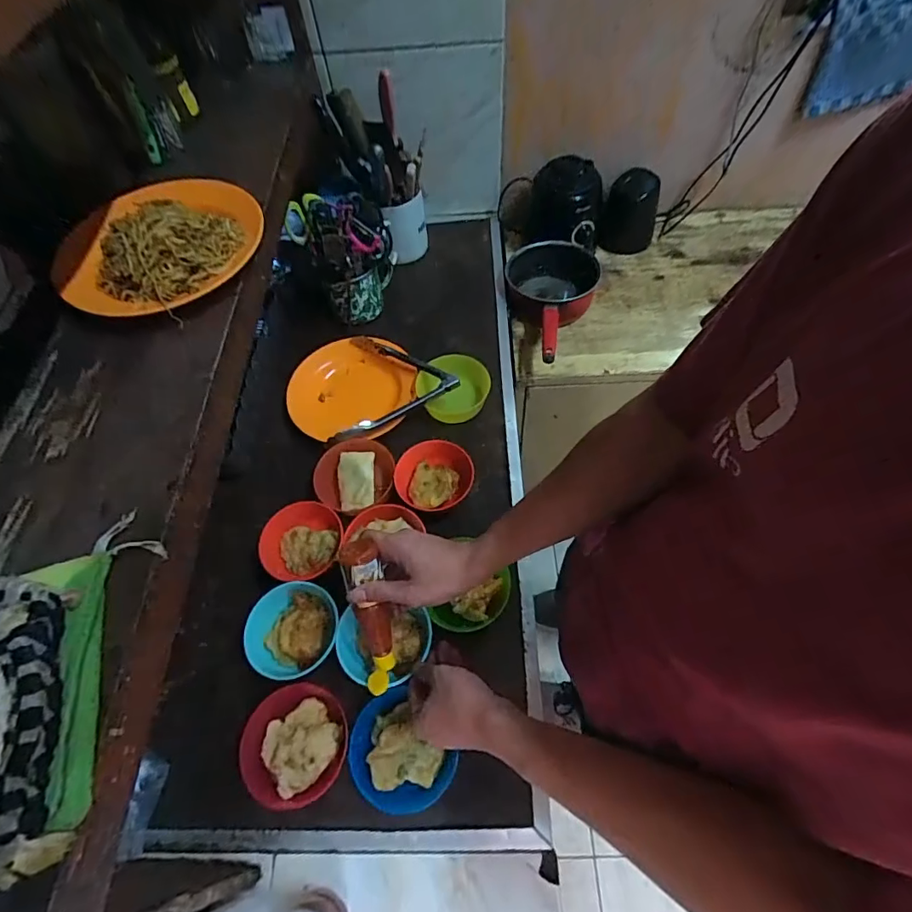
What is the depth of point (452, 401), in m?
0.750
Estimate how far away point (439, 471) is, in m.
0.673
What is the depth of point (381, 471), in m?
0.691
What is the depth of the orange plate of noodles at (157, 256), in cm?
50.2
